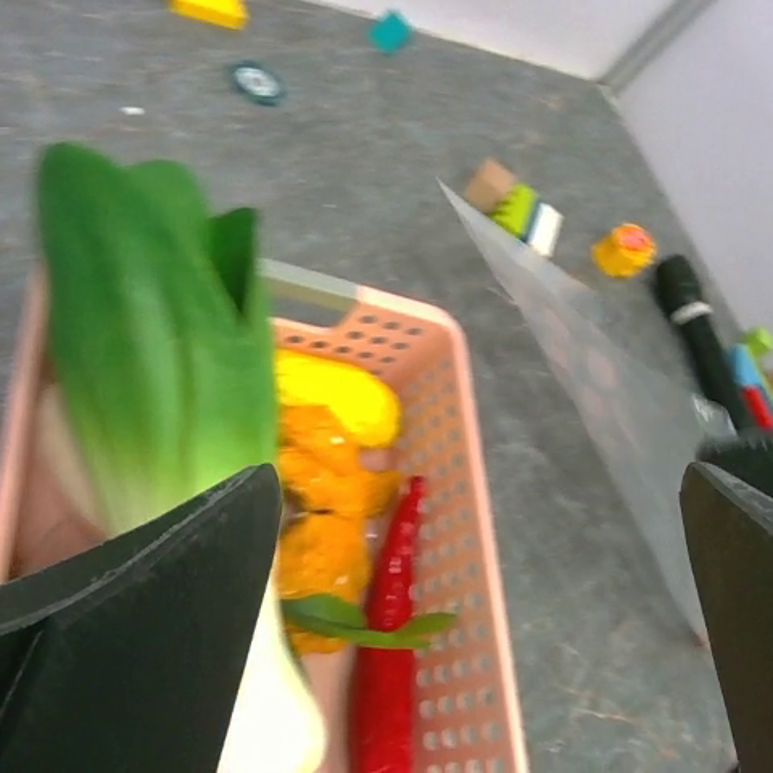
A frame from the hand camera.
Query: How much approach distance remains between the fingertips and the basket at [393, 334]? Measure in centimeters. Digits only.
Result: 19.7
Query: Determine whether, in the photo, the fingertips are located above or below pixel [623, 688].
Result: above
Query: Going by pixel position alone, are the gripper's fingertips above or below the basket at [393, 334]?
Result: below
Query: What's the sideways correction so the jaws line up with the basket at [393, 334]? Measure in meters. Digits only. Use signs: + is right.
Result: -0.051
